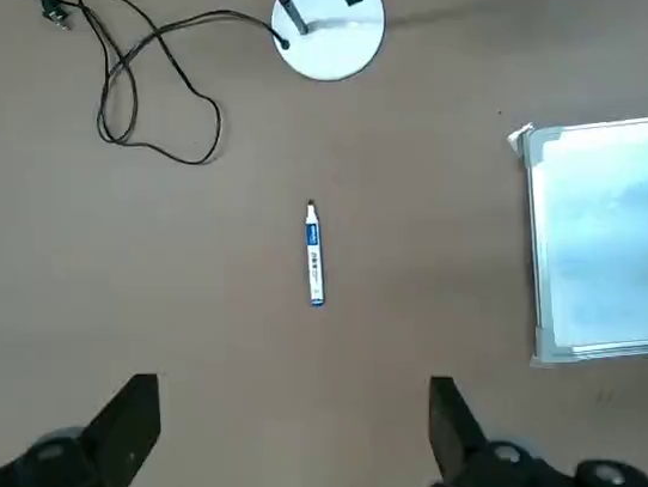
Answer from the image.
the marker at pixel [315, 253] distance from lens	600mm
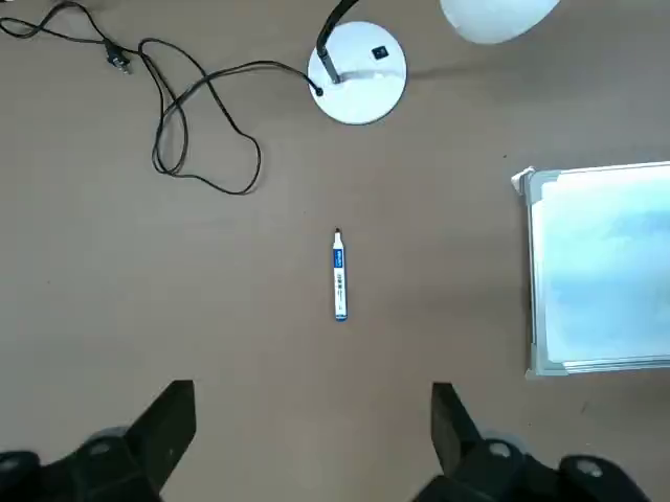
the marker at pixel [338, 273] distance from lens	600mm
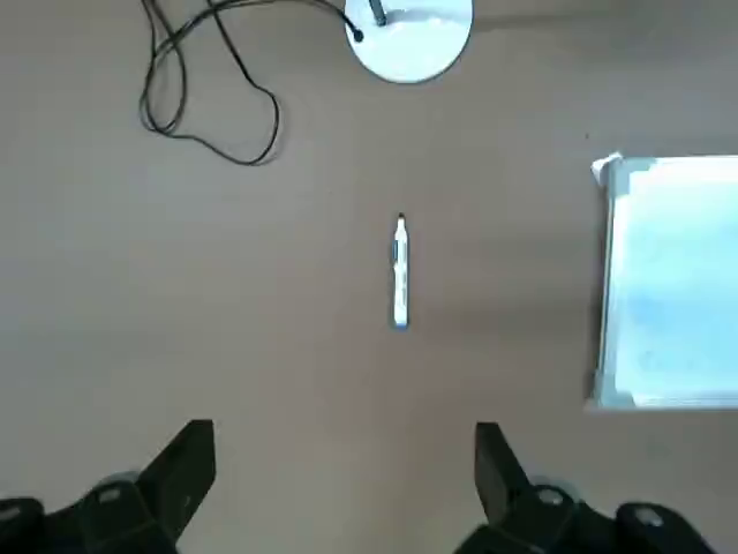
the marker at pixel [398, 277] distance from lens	538mm
